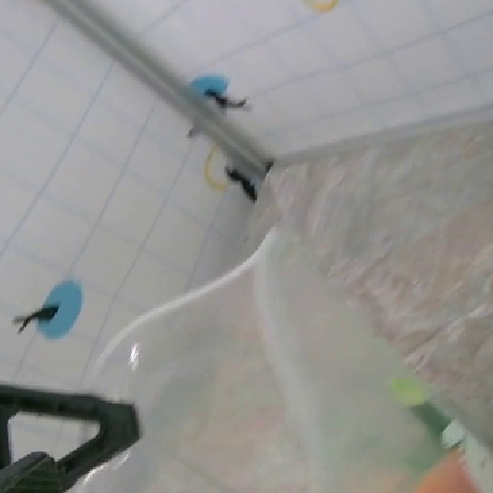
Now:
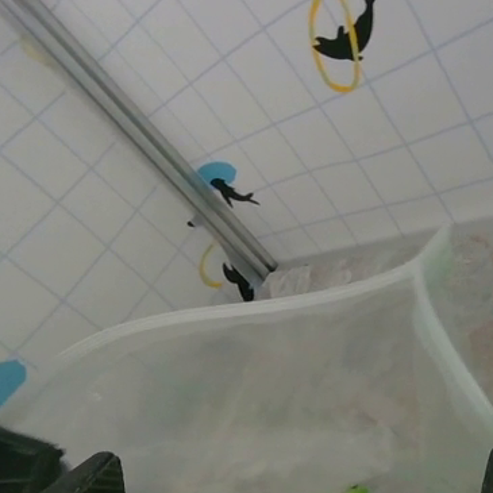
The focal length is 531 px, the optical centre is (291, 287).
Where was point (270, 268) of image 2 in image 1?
[268, 165]
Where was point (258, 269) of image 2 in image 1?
[257, 167]
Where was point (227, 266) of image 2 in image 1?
[229, 169]
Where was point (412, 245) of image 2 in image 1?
[395, 141]
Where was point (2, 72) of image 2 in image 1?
out of view
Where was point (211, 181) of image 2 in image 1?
[205, 92]
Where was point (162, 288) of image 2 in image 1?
[176, 198]
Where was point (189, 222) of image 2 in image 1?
[189, 133]
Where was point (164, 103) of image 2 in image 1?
[152, 24]
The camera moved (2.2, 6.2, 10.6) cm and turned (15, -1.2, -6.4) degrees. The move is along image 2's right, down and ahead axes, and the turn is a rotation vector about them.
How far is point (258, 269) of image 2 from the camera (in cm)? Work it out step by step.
In image 1: (257, 167)
Lens distortion: small
Corrected for the turn = (257, 167) rotated by (-15, 1.2, 6.4) degrees = (274, 305)
Parallax in y = 305 - 269 = 36 px
Pixels from centre = 305 - 287 = 18 px
Depth = (focal length * move down - pixels from centre * move ahead) / parallax = (531 * 6.2 - 18 * 10.6) / 36 = (3292.2 - 190.8) / 36 = 3101.4 / 36 = 86.2 cm
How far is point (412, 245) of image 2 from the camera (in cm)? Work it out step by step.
In image 1: (395, 141)
Lens distortion: small
Corrected for the turn = (395, 141) rotated by (-15, 1.2, 6.4) degrees = (411, 296)
Parallax in y = 296 - 245 = 51 px
Pixels from centre = 296 - 287 = 9 px
Depth = (focal length * move down - pixels from centre * move ahead) / parallax = (531 * 6.2 - 9 * 10.6) / 51 = (3292.2 - 95.4) / 51 = 3196.8 / 51 = 62.7 cm
